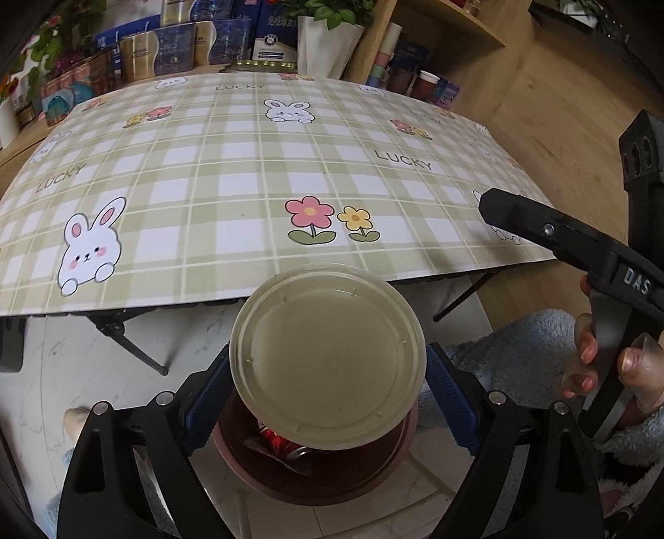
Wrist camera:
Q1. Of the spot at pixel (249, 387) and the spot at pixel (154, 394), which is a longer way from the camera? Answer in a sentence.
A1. That would be the spot at pixel (154, 394).

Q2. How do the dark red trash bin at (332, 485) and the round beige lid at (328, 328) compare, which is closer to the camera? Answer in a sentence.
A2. The closer one is the round beige lid.

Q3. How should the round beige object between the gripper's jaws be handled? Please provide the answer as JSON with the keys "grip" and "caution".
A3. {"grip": "Hold it by opposite sides of its rim with even, moderate pressure.", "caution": "Avoid squeezing hard enough to bend it, and keep it steady while moving it."}

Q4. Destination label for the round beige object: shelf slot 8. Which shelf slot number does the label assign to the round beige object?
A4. The label assigns it to shelf slot 8.

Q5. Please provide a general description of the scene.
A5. A table with a checked, illustrated covering stands indoors on a pale tiled floor, with packaged goods and a potted plant behind it. In the foreground, a black gripper is positioned around a round beige object above a reddish-brown container. On the right, a person's hand holds a black device.

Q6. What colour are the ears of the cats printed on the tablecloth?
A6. The printed animals are rabbits rather than cats, and their ears are white with pink inside.

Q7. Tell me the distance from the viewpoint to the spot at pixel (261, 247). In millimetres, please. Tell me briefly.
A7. Roughly 179 millimeters from the viewpoint.

